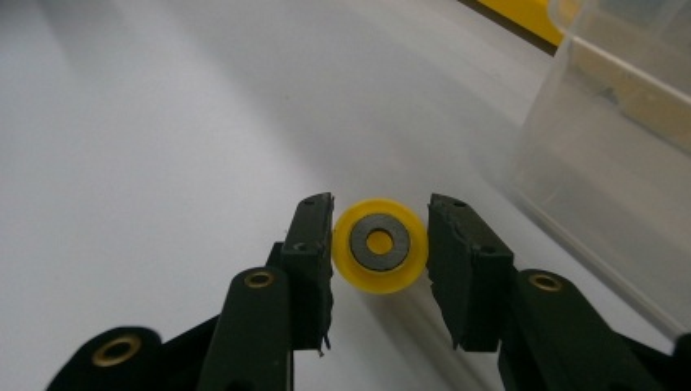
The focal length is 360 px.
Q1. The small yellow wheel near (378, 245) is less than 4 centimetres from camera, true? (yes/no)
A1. No

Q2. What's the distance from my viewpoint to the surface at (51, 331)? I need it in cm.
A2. 13.7 centimetres

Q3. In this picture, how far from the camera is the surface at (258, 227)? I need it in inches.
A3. 5.8 inches

